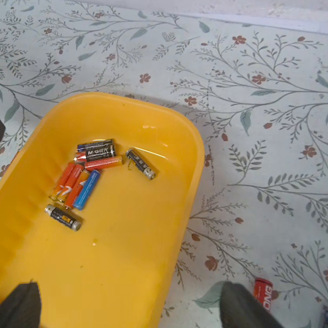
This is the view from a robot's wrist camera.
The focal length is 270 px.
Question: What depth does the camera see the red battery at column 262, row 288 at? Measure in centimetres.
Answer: 23.3

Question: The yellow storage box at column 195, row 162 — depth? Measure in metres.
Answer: 0.241

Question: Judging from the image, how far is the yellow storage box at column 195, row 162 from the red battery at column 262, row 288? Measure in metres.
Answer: 0.108

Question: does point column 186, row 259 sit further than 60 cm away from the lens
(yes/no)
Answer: No

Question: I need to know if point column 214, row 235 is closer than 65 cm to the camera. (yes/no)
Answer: Yes

